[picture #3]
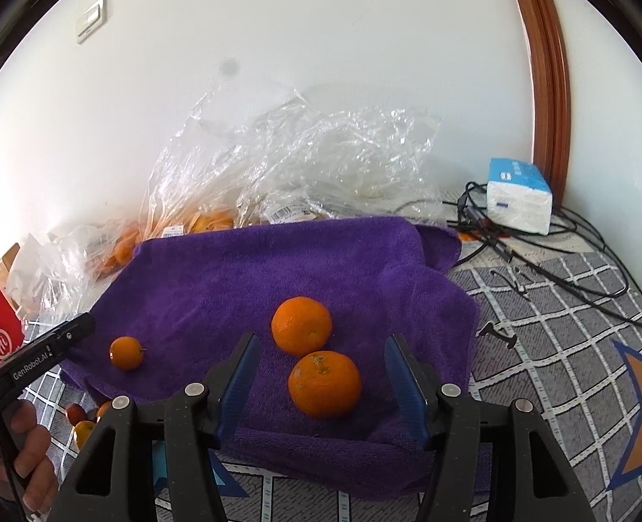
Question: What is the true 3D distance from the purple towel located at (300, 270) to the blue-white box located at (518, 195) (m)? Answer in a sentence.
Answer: The direct distance between the purple towel located at (300, 270) and the blue-white box located at (518, 195) works out to 0.268 meters.

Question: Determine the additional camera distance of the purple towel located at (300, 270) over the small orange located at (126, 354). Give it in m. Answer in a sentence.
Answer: Compared with the small orange located at (126, 354), the purple towel located at (300, 270) is farther from the lens by 0.087 meters.

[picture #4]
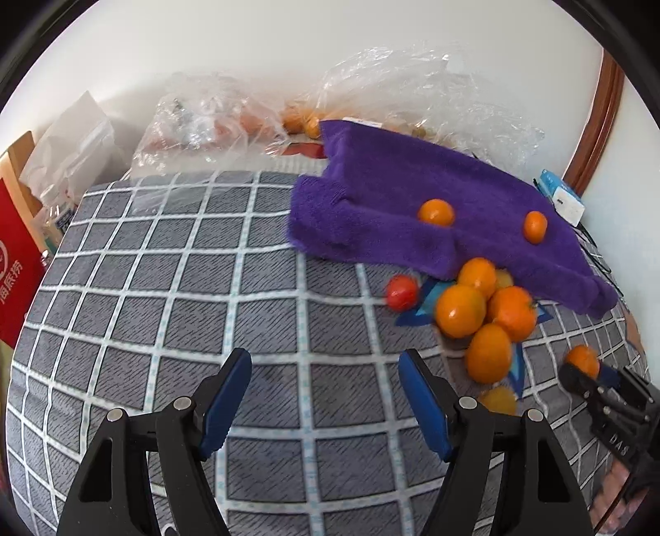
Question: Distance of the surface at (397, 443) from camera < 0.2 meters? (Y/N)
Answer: Y

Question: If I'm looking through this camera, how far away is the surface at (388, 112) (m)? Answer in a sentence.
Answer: The distance from the camera to the surface at (388, 112) is 0.323 meters.

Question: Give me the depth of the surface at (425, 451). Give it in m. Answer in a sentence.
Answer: Looking through the camera, the surface at (425, 451) is about 0.104 meters away.

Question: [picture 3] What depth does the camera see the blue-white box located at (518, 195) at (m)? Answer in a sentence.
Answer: The distance between the lens and the blue-white box located at (518, 195) is 0.240 meters.

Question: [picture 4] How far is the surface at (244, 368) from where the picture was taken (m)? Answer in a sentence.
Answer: The depth of the surface at (244, 368) is 0.099 meters.

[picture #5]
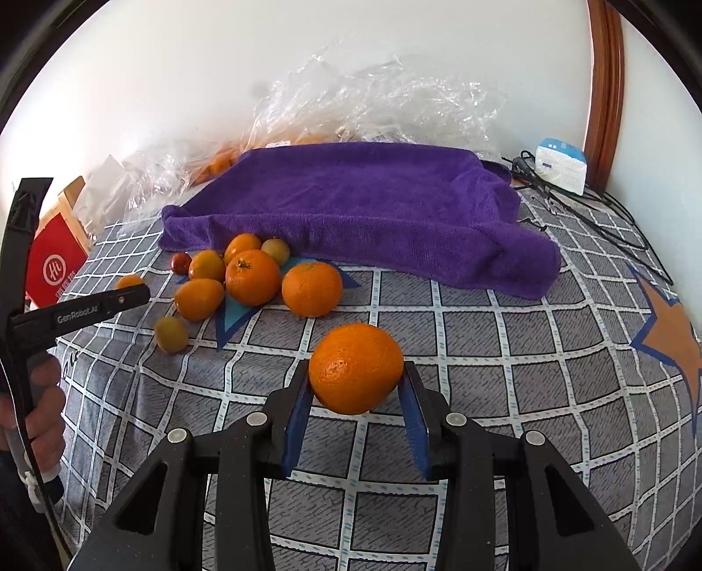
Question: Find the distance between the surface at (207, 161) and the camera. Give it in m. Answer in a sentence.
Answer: The surface at (207, 161) sits 0.368 meters from the camera.

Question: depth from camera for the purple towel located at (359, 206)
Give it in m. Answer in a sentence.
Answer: The camera sees the purple towel located at (359, 206) at a depth of 0.268 meters.

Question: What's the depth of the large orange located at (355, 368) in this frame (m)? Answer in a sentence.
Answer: In this image, the depth of the large orange located at (355, 368) is roughly 0.095 meters.

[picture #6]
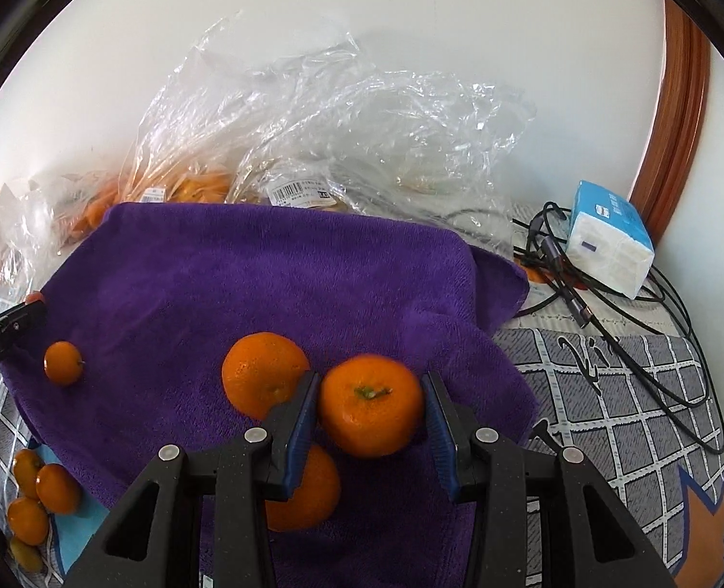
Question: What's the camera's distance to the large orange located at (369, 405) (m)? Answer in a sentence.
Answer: The distance from the camera to the large orange located at (369, 405) is 0.097 meters.

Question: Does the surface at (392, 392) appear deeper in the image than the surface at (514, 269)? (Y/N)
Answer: N

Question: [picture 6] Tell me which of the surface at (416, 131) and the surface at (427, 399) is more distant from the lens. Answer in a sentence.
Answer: As for the surface at (416, 131) and the surface at (427, 399), the farther away is the surface at (416, 131).

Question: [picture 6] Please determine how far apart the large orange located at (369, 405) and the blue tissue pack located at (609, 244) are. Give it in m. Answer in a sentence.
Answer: A string stretched from the large orange located at (369, 405) to the blue tissue pack located at (609, 244) would measure 0.250 meters.

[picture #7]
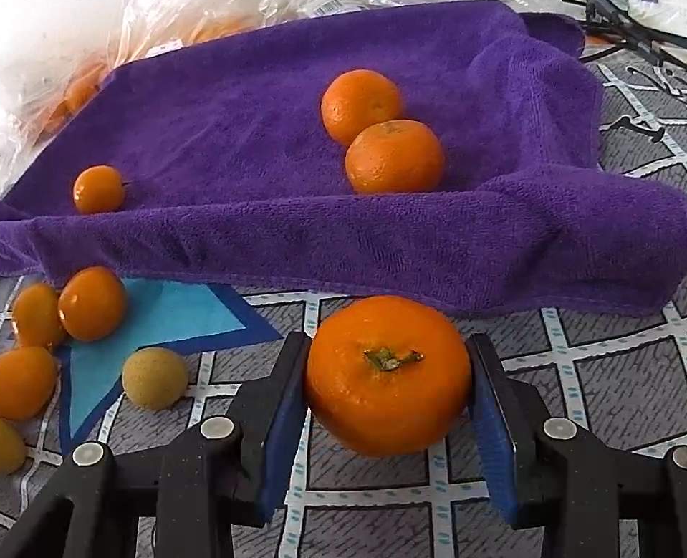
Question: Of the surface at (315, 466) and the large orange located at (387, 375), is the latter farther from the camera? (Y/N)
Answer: N

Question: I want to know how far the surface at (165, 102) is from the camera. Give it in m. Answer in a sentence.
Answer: Along the camera's viewing axis, the surface at (165, 102) is 0.323 meters out.

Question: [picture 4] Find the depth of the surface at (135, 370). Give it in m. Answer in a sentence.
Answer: The surface at (135, 370) appears at a camera distance of 0.108 meters.

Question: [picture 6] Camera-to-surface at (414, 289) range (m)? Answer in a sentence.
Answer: Looking through the camera, the surface at (414, 289) is about 0.182 meters away.

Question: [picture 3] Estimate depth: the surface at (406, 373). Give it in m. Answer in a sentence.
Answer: The distance between the lens and the surface at (406, 373) is 0.083 meters.

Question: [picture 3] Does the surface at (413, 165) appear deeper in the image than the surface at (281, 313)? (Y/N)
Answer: Y

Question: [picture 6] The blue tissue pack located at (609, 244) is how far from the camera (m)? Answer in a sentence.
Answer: The blue tissue pack located at (609, 244) sits 0.193 meters from the camera.

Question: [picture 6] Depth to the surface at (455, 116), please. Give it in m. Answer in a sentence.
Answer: The surface at (455, 116) appears at a camera distance of 0.198 meters.

